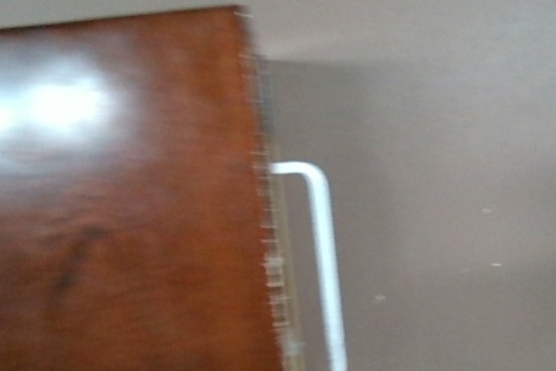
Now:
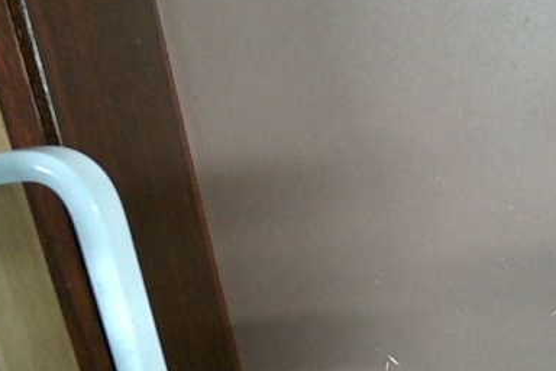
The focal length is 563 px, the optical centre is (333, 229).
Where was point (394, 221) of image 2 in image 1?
[388, 217]
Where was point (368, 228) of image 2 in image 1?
[375, 221]
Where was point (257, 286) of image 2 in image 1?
[311, 253]
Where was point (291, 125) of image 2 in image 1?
[338, 165]
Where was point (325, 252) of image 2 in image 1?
[351, 234]
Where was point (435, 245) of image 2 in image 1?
[409, 231]
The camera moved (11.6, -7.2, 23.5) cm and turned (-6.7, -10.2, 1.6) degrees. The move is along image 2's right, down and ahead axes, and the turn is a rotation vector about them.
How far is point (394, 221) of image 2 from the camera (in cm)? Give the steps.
Match in image 1: (388, 217)
Lens distortion: small
Without the rotation = (388, 217) rotated by (6.7, 10.2, -1.6) degrees = (492, 146)
Parallax in x = 492 - 394 = 98 px
Pixels from centre = 492 - 333 = 159 px
Depth = (focal length × move right - pixels from centre × move ahead) / parallax = (563 × 11.6 - 159 × 23.5) / 98 = (6530.8 - 3736.5) / 98 = 2794.3 / 98 = 28.5 cm
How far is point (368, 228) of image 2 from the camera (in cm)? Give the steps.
Match in image 1: (375, 221)
Lens distortion: small
Without the rotation = (375, 221) rotated by (6.7, 10.2, -1.6) degrees = (478, 151)
Parallax in x = 478 - 368 = 110 px
Pixels from centre = 478 - 333 = 145 px
Depth = (focal length × move right - pixels from centre × move ahead) / parallax = (563 × 11.6 - 145 × 23.5) / 110 = (6530.8 - 3407.5) / 110 = 3123.3 / 110 = 28.4 cm
